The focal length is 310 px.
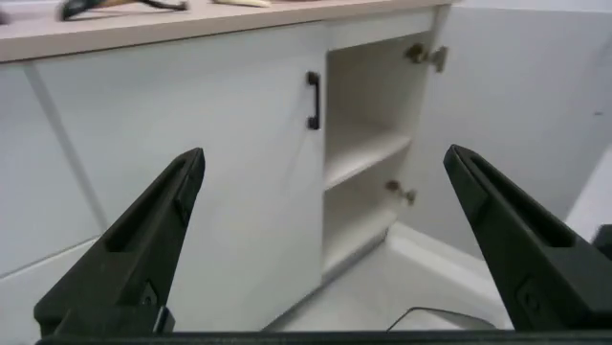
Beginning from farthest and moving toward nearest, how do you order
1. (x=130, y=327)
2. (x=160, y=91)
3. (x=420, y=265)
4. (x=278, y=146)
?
1. (x=420, y=265)
2. (x=278, y=146)
3. (x=160, y=91)
4. (x=130, y=327)

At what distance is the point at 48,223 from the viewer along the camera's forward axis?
0.362 meters

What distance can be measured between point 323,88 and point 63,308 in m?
0.543

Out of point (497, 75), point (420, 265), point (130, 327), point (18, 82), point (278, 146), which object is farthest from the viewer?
point (420, 265)

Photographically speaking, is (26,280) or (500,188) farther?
(26,280)

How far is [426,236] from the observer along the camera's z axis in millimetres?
1025

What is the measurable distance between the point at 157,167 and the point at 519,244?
42.1cm

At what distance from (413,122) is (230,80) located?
23.71 inches

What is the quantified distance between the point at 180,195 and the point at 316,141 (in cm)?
51.6

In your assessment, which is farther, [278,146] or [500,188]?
[278,146]

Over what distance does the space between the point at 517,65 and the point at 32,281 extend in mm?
925

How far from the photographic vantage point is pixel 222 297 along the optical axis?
0.603m

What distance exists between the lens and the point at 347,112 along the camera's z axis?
3.315 feet

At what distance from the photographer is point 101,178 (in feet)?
1.246

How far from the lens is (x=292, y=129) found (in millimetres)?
553

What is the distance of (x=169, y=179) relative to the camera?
0.349 feet

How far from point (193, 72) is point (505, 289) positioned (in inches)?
15.86

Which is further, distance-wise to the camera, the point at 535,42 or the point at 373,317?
the point at 373,317

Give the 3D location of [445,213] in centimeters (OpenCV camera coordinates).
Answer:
(42.0, 11.1, 93.2)

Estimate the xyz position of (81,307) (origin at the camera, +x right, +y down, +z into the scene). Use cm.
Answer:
(-4.6, 2.7, 6.4)

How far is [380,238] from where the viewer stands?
1098 millimetres

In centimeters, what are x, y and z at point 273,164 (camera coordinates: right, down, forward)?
(-5.6, -2.1, 55.6)

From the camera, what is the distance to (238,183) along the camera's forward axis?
52.1cm
